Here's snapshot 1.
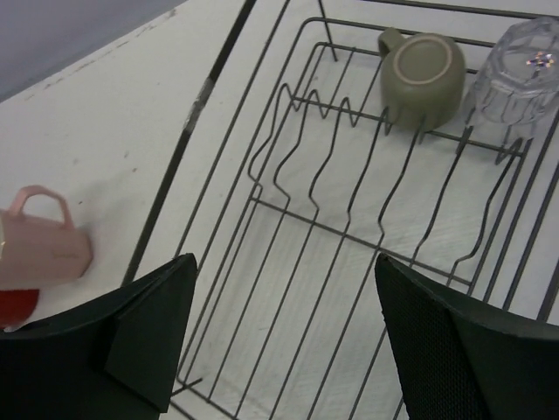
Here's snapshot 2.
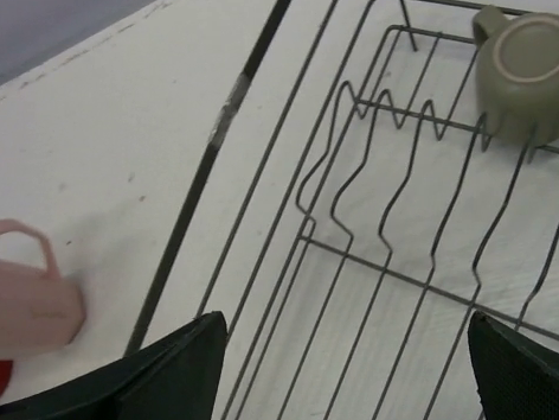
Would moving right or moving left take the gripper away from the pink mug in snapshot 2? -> Right.
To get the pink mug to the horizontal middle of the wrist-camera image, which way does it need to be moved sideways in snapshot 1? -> Right.
